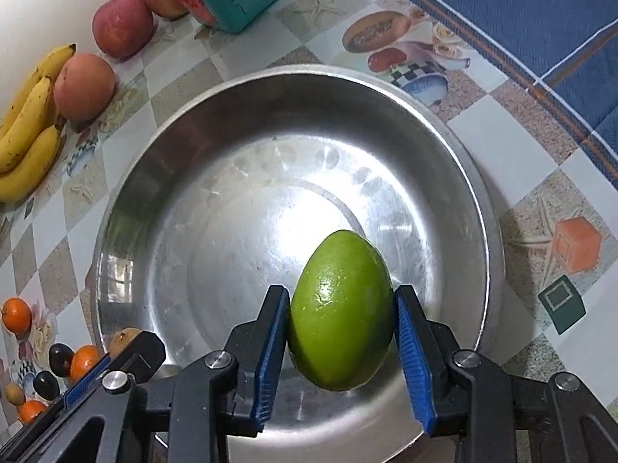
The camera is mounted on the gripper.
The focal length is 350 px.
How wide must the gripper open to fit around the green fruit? 3.4 centimeters
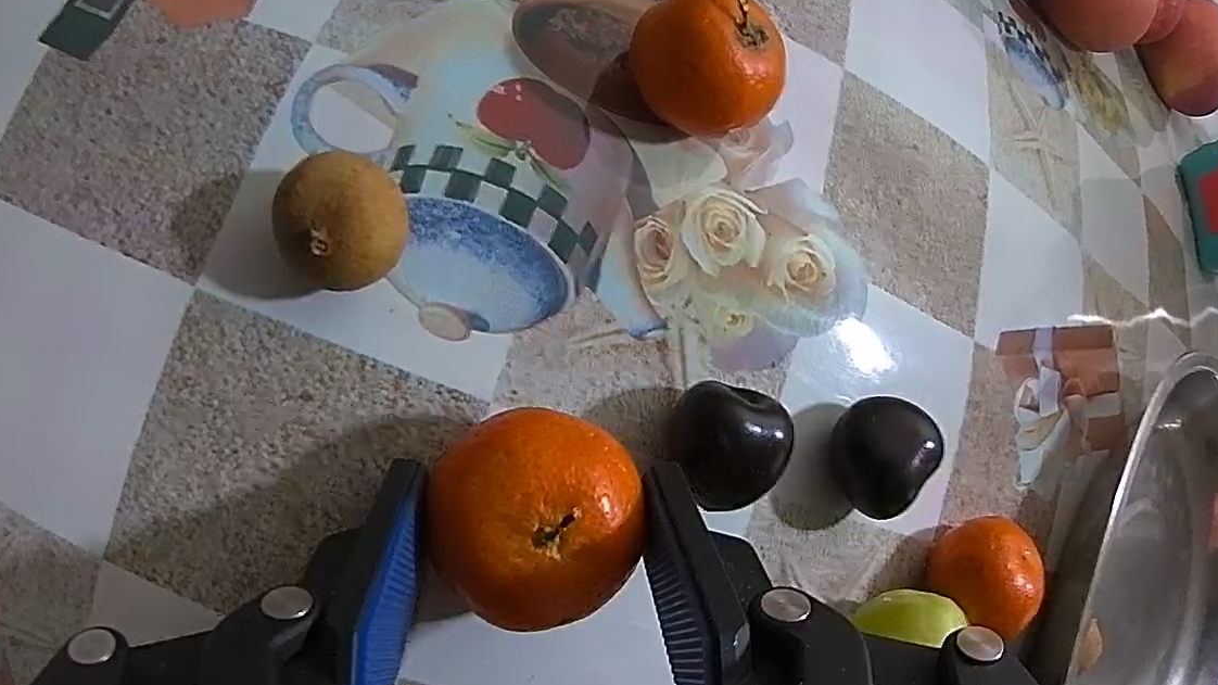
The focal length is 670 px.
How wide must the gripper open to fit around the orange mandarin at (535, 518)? 3.6 centimeters
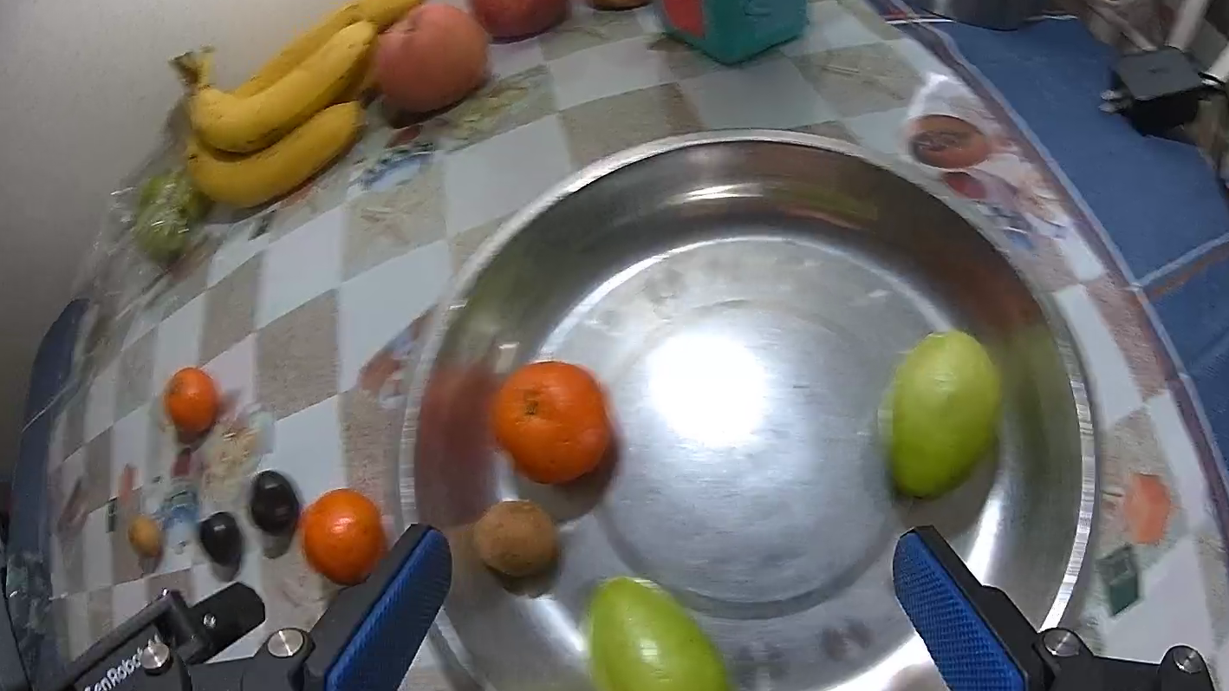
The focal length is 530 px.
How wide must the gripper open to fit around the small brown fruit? 2.8 centimeters
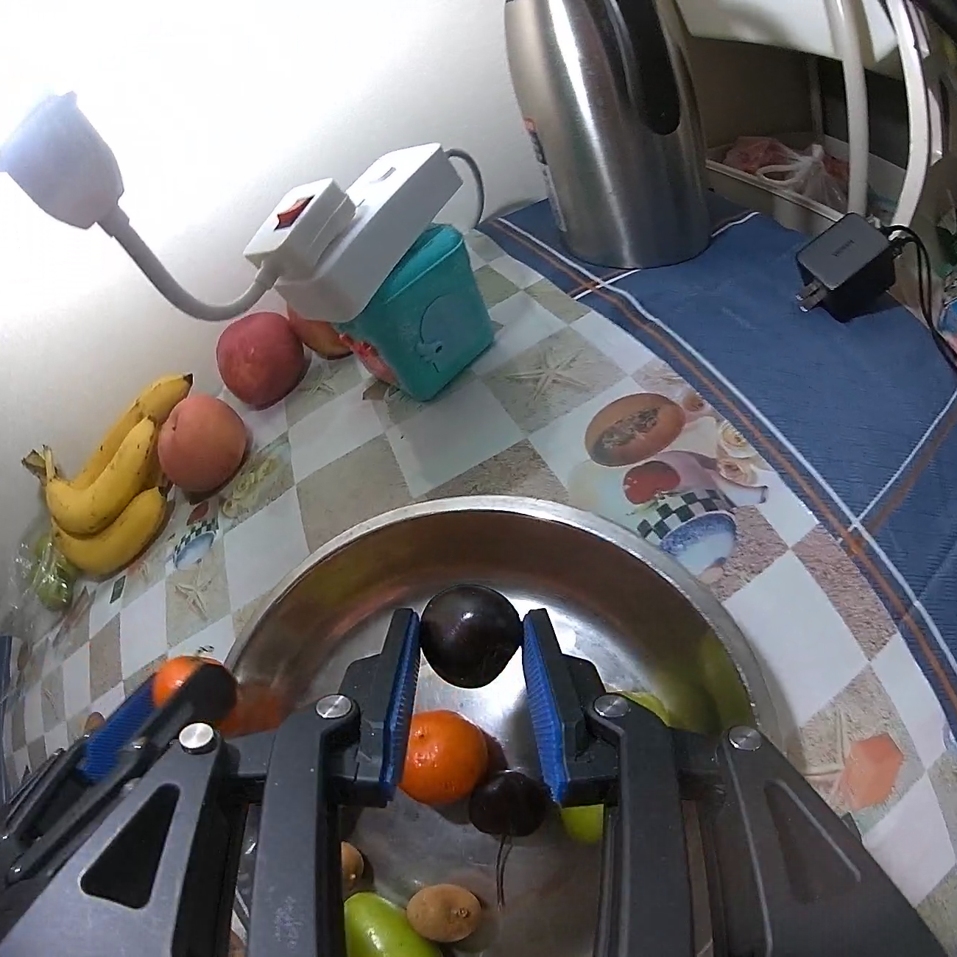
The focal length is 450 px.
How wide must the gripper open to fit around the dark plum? 2.8 centimeters
